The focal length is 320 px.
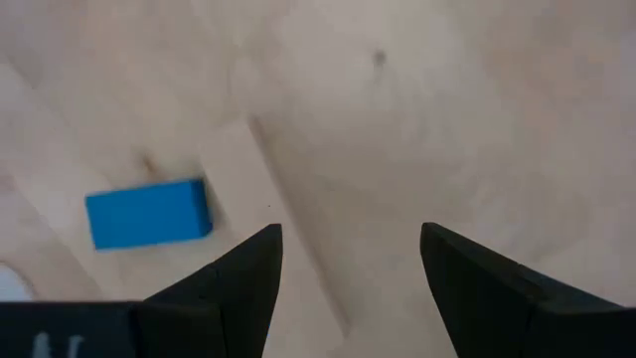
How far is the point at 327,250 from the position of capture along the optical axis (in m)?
0.163

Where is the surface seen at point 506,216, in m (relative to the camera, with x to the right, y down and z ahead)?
(0.089, 0.016, 0.151)

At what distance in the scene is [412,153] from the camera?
15.3 cm

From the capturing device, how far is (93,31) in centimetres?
16.3

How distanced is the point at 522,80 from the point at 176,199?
170mm

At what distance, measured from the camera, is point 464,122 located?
14.9 centimetres

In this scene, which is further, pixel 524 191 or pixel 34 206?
pixel 34 206

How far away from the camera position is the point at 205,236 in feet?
0.527

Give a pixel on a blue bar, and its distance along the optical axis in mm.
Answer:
[150, 211], 157 mm

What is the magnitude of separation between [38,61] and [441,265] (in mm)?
216

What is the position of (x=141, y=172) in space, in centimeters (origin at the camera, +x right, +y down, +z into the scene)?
(-9.3, -0.5, 16.9)

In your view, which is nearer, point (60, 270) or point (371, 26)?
point (371, 26)

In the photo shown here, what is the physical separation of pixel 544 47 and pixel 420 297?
129mm

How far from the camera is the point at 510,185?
14.9cm

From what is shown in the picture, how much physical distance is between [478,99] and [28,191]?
24.1 cm

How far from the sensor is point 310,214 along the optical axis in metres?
0.162

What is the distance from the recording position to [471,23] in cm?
14.4

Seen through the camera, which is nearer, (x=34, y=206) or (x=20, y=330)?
(x=20, y=330)
